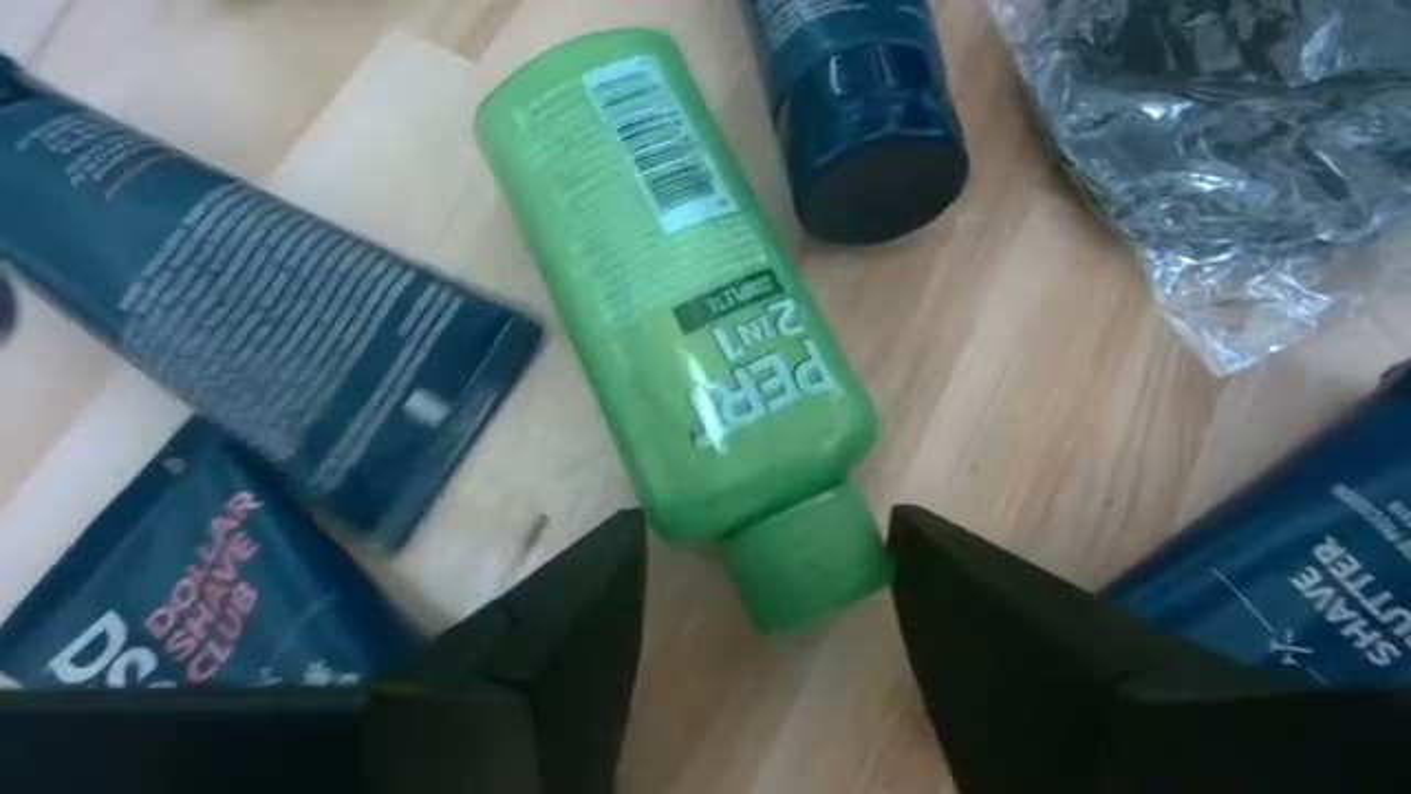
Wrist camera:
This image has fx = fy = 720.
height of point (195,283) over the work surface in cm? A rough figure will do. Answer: 2
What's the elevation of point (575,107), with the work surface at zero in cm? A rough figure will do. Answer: 3
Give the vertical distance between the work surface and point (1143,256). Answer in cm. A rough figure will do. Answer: 0
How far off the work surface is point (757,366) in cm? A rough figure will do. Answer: 3
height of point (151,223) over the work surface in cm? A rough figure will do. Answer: 2
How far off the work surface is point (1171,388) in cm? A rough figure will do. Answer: 0
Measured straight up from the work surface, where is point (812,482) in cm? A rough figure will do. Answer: 2
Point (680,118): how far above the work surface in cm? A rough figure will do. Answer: 3
